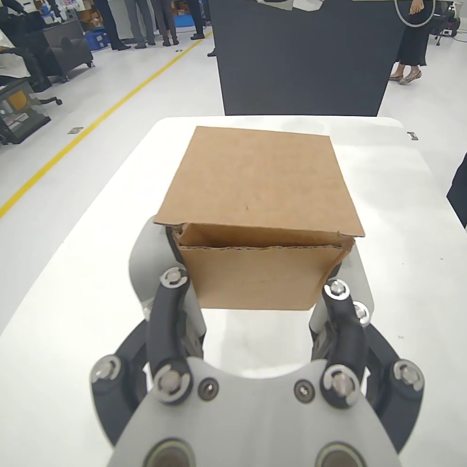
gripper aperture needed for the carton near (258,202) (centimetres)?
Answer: 8.1 centimetres.
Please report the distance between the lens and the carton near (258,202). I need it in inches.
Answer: 3.7 inches.
